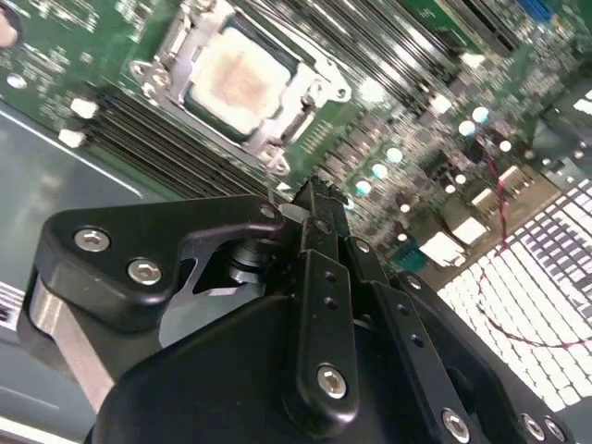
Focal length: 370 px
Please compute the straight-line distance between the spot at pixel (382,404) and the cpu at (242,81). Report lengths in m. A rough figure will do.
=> Looks like 0.17 m.
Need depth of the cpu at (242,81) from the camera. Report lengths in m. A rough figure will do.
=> About 0.19 m from the camera.
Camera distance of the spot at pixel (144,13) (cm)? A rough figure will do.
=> I'd estimate 18 cm.
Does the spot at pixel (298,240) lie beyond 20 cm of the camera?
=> No
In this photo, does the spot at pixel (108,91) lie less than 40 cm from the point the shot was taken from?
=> Yes
